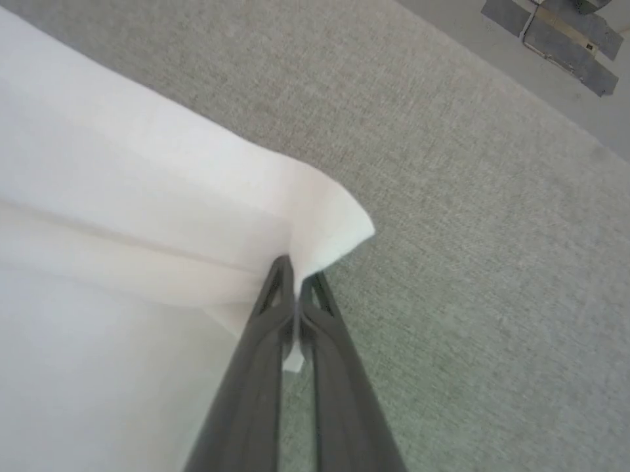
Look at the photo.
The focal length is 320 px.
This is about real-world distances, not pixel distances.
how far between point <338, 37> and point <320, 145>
4.1 centimeters.

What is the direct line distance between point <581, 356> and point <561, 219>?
4.6 centimeters.

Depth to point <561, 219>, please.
11.7 centimeters.

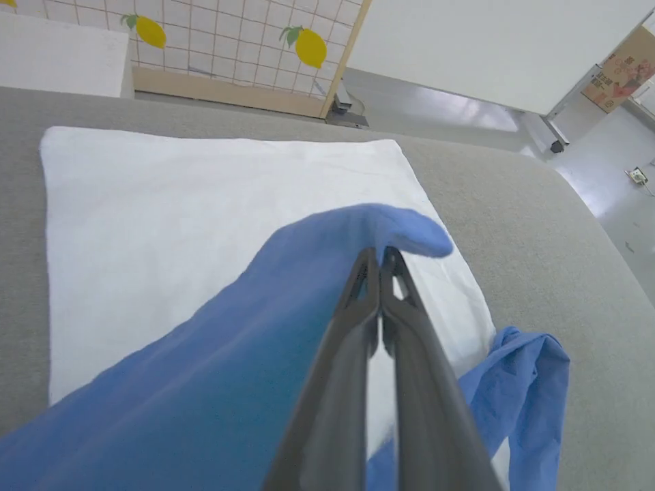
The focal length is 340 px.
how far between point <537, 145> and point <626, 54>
159.1 centimeters.

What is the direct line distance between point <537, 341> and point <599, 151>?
231.6 centimeters.

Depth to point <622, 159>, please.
199.1 centimeters.

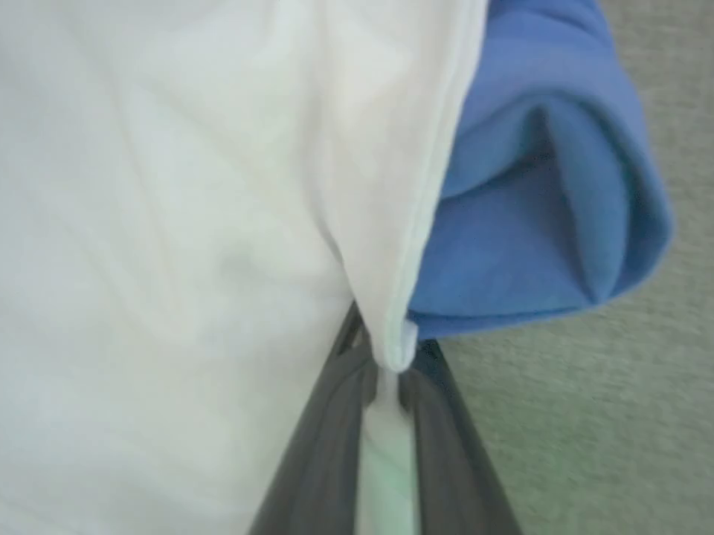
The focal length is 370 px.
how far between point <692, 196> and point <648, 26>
4.3 centimeters.

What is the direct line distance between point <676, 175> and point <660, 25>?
3.7 centimeters.

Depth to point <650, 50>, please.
8.3 centimeters.

